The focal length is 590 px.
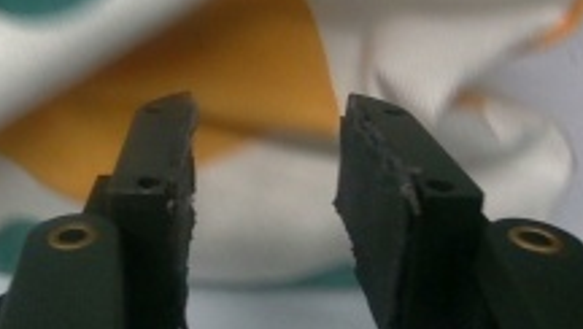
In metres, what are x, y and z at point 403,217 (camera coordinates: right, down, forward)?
(0.014, 0.007, 0.079)

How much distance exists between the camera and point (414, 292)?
80 mm

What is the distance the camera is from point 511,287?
0.067m

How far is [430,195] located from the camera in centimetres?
7.6

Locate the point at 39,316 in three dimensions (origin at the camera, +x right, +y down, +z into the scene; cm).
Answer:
(-2.5, 1.5, 5.6)

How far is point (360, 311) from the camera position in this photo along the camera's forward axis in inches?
7.56

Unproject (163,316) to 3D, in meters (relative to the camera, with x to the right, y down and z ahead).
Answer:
(-0.017, 0.020, 0.077)

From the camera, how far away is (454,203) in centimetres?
7.7

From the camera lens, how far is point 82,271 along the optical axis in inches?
2.47

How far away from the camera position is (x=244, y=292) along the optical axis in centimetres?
19.5

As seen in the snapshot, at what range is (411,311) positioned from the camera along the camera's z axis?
8.1 centimetres

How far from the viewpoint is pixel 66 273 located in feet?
0.203
